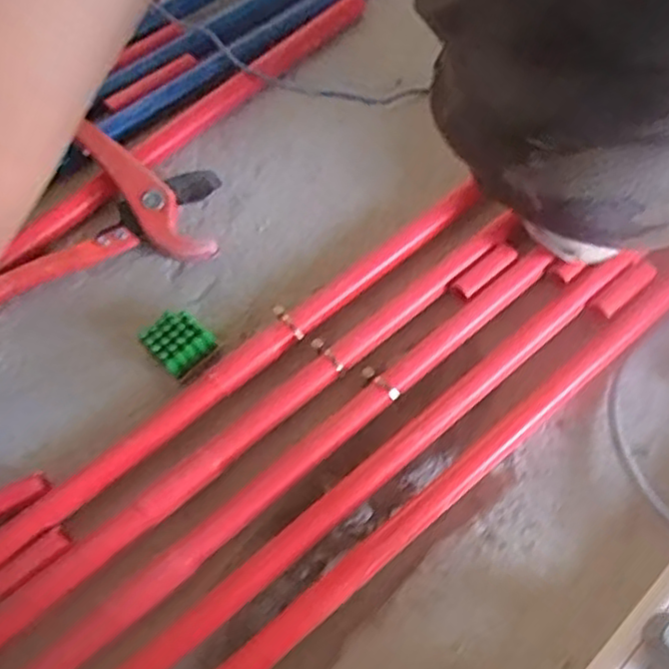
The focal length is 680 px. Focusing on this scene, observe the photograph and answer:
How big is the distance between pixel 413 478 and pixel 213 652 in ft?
0.563

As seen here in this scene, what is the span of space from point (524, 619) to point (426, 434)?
0.437 ft

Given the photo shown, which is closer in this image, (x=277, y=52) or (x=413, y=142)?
(x=413, y=142)

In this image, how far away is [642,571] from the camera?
0.398 m

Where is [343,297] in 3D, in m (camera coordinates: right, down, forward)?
(0.008, -0.027, 0.520)

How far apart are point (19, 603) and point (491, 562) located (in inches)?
11.47

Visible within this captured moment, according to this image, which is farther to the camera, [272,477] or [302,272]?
[302,272]

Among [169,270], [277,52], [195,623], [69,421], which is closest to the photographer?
[195,623]

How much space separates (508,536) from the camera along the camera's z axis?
16.63 inches

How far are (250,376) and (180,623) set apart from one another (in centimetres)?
17.2

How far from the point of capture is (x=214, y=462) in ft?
1.511

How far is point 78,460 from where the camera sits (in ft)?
1.595

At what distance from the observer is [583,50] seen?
16.5cm

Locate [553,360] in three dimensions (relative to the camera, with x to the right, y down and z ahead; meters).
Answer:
(0.158, 0.019, 0.477)

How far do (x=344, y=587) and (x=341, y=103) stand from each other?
0.429 m

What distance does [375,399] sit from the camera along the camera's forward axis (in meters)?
0.470

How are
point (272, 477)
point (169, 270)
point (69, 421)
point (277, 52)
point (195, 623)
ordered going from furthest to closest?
point (277, 52), point (169, 270), point (69, 421), point (272, 477), point (195, 623)

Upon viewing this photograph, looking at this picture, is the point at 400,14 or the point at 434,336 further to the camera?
the point at 400,14

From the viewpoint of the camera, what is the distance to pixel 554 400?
0.455 metres

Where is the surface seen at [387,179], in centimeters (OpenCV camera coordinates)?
(4.7, -12.8, 58.9)

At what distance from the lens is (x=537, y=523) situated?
1.393 feet

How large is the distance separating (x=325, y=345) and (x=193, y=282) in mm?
129

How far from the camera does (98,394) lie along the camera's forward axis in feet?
1.694
